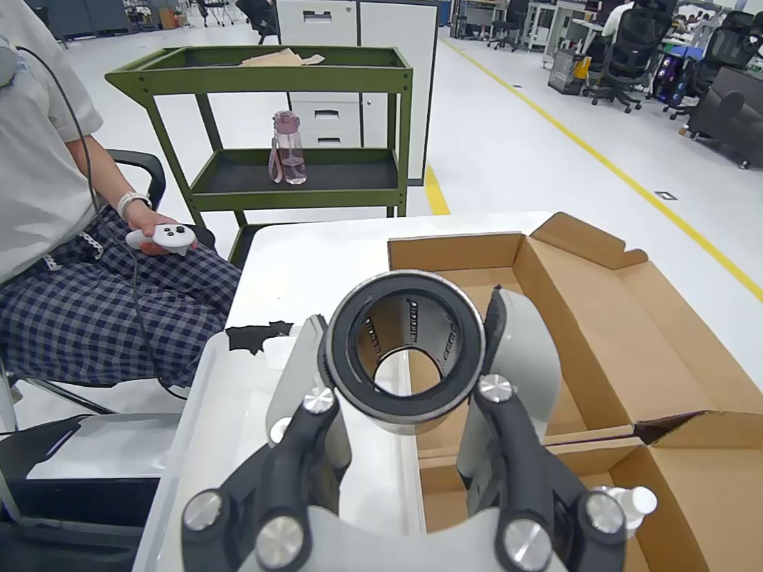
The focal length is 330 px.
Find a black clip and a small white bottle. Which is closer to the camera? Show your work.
Black clip: pixel (253, 334), depth ≈ 33.5 cm
Small white bottle: pixel (634, 499), depth ≈ 19.3 cm
Comparison: 19.3 < 33.5
Answer: small white bottle
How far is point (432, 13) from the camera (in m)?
1.47
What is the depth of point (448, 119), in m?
2.84
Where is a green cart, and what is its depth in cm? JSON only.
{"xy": [264, 79], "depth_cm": 74.8}
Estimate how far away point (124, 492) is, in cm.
53.9
